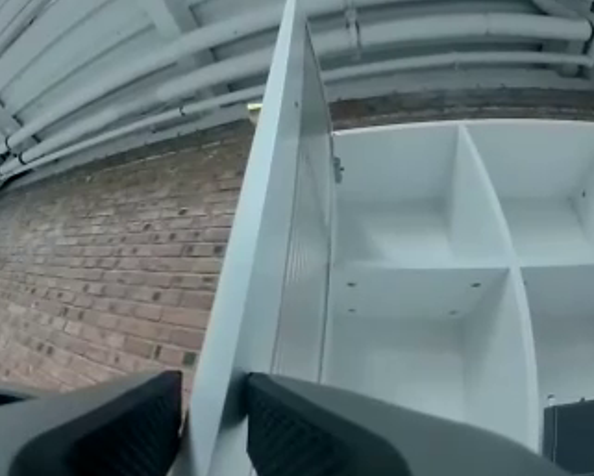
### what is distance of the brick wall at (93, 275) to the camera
94.6 cm

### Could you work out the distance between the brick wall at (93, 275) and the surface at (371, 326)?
105.1 cm

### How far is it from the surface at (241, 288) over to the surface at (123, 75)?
142.7 cm

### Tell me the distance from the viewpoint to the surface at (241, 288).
10.7 cm

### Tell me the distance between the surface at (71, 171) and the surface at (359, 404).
226.4 cm

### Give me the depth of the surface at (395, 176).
68.5 cm

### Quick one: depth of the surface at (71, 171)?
156.2 cm

